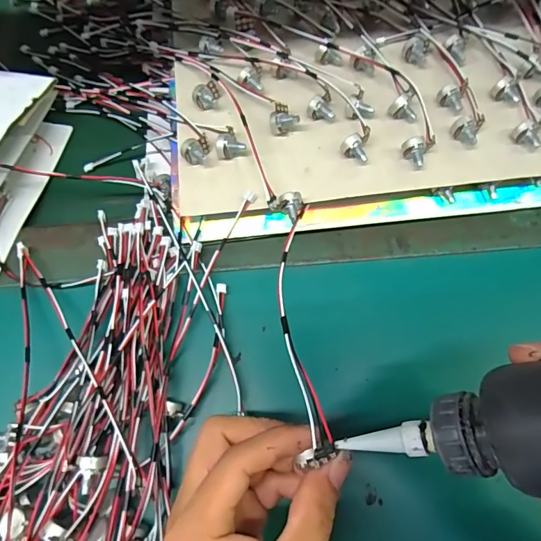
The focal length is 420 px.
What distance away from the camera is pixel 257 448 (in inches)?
7.53

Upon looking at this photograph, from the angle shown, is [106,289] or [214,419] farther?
[106,289]

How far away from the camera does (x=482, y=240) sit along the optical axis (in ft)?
1.038

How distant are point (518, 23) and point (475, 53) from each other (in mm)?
47

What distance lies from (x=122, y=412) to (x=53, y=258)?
0.134 metres

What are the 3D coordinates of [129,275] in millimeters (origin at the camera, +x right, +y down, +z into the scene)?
(-100, 4, 299)

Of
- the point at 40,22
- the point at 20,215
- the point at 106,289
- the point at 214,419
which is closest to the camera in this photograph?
the point at 214,419

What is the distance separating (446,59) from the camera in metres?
0.326

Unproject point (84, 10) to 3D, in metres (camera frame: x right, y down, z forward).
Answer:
(-0.185, -0.259, 0.417)

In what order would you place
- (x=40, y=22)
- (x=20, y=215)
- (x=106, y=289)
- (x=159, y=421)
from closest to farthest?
(x=159, y=421) → (x=106, y=289) → (x=20, y=215) → (x=40, y=22)

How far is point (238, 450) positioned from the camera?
191mm

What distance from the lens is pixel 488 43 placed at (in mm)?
326

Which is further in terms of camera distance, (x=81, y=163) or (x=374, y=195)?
(x=81, y=163)

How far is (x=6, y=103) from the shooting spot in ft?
1.079

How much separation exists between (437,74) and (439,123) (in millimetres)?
46

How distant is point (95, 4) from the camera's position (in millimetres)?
421

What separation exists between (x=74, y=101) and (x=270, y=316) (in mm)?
269

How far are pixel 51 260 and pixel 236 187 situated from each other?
0.151 m

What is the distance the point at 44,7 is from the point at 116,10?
2.90 inches

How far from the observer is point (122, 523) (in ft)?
0.781

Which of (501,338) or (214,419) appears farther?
(501,338)

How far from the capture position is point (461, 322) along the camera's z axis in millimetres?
309

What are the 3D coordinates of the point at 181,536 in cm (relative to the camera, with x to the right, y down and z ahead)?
(-3.7, 11.1, 17.6)
